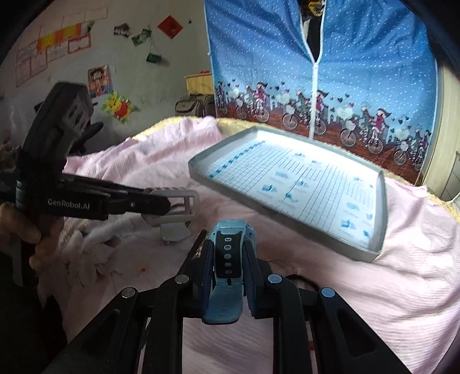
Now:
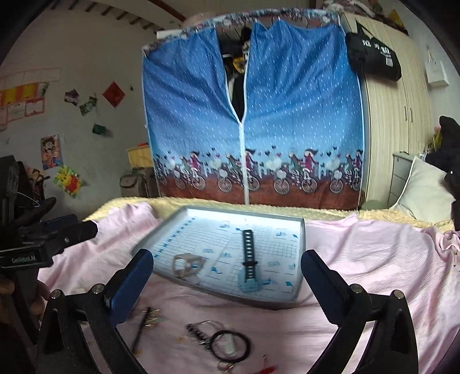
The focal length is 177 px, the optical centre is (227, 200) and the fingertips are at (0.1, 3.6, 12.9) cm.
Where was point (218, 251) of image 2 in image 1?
[292, 178]
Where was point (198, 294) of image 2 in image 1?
[266, 221]
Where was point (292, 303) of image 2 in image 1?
[373, 255]
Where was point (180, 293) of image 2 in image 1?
[245, 217]
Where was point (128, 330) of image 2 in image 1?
[174, 256]
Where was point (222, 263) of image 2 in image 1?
[297, 191]
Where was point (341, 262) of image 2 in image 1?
[412, 230]
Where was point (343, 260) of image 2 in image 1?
[414, 229]
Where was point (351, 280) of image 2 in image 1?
[419, 253]
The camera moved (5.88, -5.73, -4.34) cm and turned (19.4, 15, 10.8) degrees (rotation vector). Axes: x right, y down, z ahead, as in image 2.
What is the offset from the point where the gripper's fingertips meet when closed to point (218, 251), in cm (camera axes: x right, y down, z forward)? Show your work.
Match in image 1: (292, 178)
Lens distortion: too large to triangulate
Depth by eye ~ 37.8 cm
Right of the camera ~ -2.0 cm
Down from the camera ~ 11.2 cm
Offset = (right, down, depth) - fingertips = (-2.0, 11.2, 37.8) - (0.1, 3.6, 12.9) = (-2.1, 7.6, 24.9) cm
If I closed now, would that point be between the fingertips? no
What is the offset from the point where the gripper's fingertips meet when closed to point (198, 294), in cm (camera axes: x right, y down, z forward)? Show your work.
Match in image 1: (266, 221)
Lens distortion: too large to triangulate
Depth by eye ~ 27.2 cm
Right of the camera ~ -5.0 cm
Down from the camera ~ 16.1 cm
Offset = (right, down, depth) - fingertips = (-5.0, 16.1, 27.2) - (0.1, 3.6, 12.9) = (-5.1, 12.5, 14.3) cm
If I closed now, would that point be between the fingertips? no
